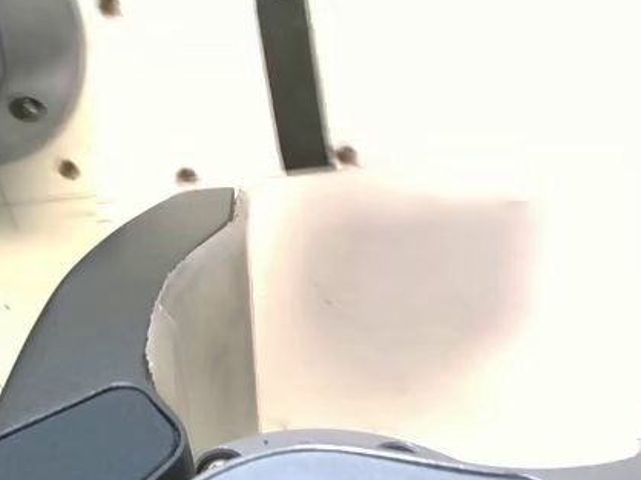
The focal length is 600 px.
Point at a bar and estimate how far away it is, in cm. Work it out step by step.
Position in the image: (287, 28)
Endpoints: (259, 29), (309, 21)
Size in the image = √((309 − 259)² + (29 − 21)²) = 51 px
Actual size ≈ 1.8 cm
Distance = focal length × actual size ÷ size in the image = 600 × 1.8 ÷ 51 = 21.2 cm
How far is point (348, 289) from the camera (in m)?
0.26
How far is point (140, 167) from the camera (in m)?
0.25
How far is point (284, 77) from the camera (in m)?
0.22
